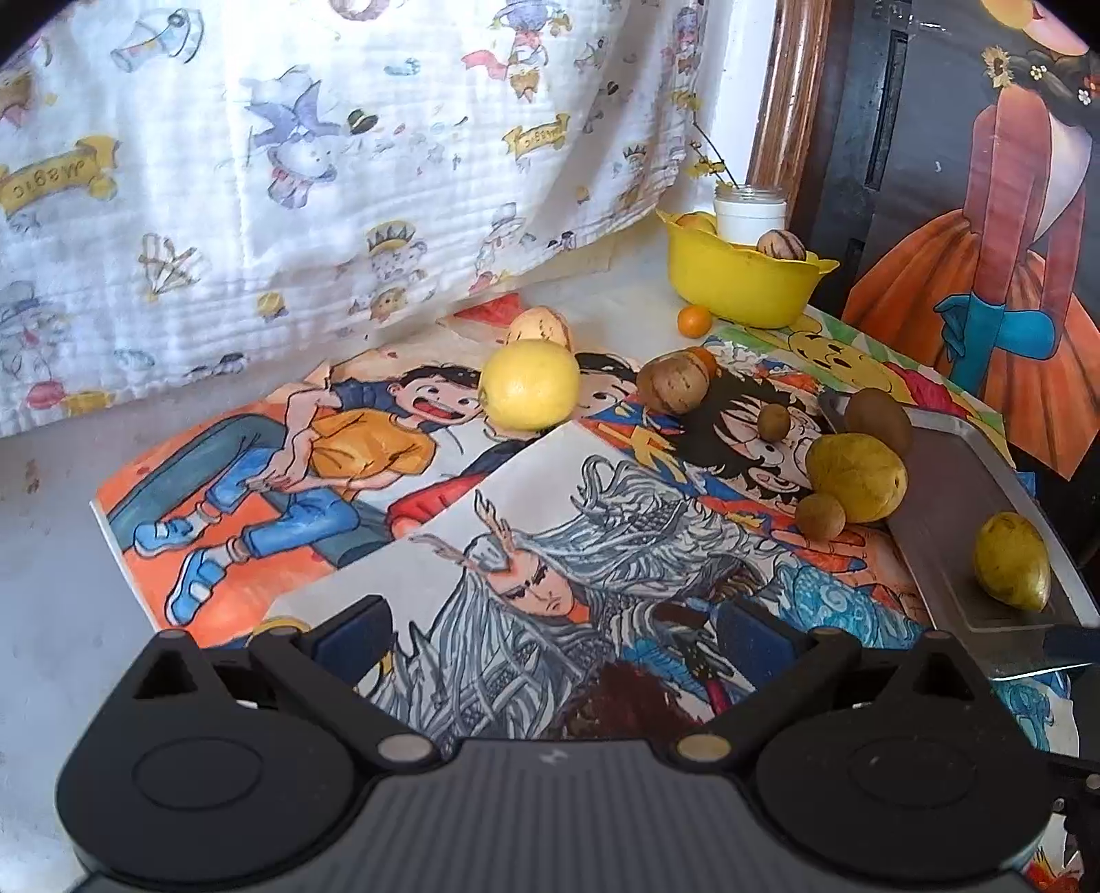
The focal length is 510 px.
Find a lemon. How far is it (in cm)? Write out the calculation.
Location: (529, 384)
Edges: (478, 386), (579, 386)
Apparent size = 579 - 478 = 101 px
Physical size ≈ 5.9 cm
Depth = focal length * physical size / apparent size = 510 * 5.9 / 101 = 29.8 cm
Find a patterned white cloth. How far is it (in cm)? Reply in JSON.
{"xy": [308, 170], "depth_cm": 19.6}
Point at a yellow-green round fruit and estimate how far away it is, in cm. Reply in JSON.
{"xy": [856, 477], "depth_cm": 25.1}
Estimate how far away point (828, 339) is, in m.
0.560
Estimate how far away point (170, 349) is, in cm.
19.1
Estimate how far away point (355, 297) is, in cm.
26.4
